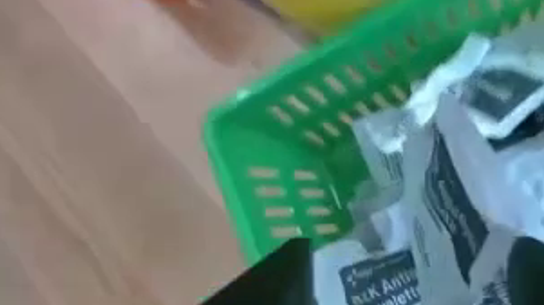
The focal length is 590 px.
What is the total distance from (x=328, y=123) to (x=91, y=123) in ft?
0.425

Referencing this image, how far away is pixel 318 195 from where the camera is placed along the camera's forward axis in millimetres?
205

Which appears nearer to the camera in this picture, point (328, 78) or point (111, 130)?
point (328, 78)

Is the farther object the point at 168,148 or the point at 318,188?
the point at 168,148

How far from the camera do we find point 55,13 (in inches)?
12.09

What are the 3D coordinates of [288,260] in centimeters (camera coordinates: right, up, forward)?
(0.3, -1.7, 9.3)

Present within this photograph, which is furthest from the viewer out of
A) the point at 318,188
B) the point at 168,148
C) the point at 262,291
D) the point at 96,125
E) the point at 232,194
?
the point at 96,125

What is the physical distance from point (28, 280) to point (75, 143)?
2.61 inches

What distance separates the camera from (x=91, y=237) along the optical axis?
27.4 cm

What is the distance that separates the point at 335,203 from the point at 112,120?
0.396ft

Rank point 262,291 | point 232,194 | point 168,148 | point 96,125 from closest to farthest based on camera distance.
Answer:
point 262,291
point 232,194
point 168,148
point 96,125

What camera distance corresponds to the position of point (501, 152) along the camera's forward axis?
0.515 ft

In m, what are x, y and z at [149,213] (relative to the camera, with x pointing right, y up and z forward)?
(-0.051, -0.026, 0.262)

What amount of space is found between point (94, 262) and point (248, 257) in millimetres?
123

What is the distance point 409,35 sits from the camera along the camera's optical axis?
0.575 feet

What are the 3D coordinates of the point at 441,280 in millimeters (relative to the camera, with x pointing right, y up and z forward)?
(48, -36, 159)

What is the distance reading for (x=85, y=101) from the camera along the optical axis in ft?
0.947

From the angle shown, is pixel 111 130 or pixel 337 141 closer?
pixel 337 141

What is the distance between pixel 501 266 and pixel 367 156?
0.221ft

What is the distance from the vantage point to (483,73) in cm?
16.8

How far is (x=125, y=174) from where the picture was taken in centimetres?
27.1

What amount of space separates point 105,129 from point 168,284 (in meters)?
0.079

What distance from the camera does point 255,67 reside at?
24.9cm
